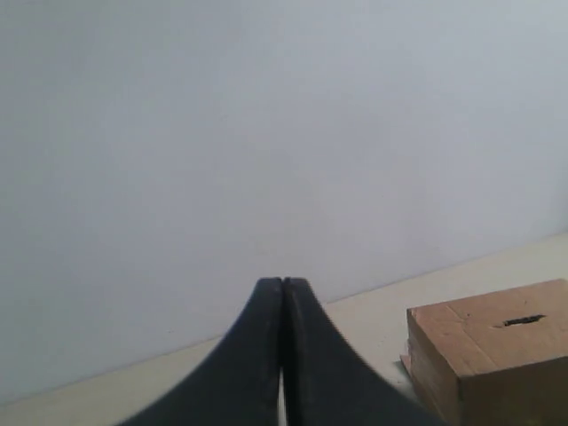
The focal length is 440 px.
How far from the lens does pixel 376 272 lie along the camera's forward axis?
31.32 inches

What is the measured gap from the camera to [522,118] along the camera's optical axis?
0.794m

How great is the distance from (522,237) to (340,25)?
0.554 metres

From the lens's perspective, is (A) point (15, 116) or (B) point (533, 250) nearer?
(A) point (15, 116)

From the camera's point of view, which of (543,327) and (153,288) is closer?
(543,327)

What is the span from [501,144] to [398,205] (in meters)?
0.224

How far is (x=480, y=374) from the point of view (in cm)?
39.5

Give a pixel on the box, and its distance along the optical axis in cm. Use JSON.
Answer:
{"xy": [493, 351], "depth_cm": 42.0}

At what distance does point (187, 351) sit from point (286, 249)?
232 mm

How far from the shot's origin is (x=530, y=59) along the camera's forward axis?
76.6 cm

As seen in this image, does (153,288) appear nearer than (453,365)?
No

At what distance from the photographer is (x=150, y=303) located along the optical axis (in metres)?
0.691

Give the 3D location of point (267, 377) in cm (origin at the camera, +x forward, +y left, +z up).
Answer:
(7.3, 0.3, -3.0)

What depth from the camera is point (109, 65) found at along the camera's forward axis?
23.14 inches

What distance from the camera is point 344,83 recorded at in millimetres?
684

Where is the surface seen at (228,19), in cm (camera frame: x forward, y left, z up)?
(61.3, 7.6, 24.3)

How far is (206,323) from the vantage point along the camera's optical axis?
0.726 meters

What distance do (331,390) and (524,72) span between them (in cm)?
85.1
